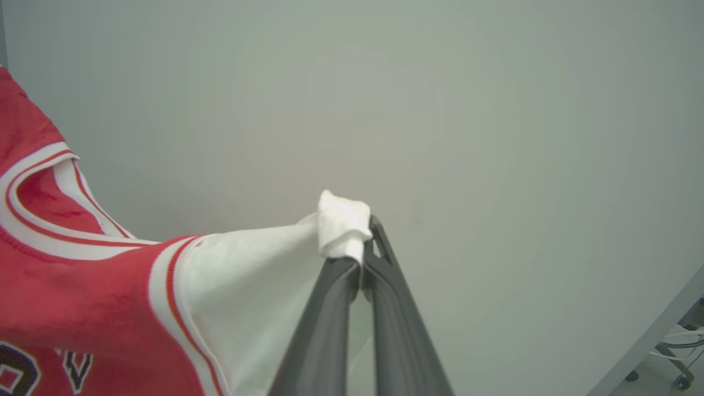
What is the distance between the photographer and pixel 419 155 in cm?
35.8

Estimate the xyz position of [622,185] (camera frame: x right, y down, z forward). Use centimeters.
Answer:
(33.4, -1.4, 31.9)

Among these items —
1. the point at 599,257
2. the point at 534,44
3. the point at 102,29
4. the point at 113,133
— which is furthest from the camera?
the point at 113,133

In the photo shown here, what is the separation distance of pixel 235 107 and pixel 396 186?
0.853 feet

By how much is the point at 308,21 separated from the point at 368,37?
8.3 centimetres

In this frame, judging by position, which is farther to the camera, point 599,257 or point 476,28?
point 599,257

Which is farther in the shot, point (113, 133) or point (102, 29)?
point (113, 133)

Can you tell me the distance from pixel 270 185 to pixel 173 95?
0.20 meters

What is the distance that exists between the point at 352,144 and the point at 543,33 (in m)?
0.26

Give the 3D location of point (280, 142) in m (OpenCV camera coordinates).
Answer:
(-0.103, -0.080, 0.394)

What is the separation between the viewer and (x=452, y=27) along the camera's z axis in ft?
1.04

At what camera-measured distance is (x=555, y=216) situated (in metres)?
0.34

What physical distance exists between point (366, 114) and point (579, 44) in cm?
25.6

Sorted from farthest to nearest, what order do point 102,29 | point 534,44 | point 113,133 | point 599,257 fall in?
point 113,133 > point 102,29 > point 599,257 > point 534,44

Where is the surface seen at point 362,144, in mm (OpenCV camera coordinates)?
(17, -72, 370)

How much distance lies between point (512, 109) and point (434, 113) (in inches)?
3.60

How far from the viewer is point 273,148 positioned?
1.309 feet

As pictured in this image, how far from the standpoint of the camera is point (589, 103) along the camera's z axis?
305mm

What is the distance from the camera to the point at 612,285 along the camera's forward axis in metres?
0.35

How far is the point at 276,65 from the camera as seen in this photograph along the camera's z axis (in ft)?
1.19

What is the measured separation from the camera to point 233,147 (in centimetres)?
41.2

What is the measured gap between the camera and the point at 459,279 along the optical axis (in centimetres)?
39.3
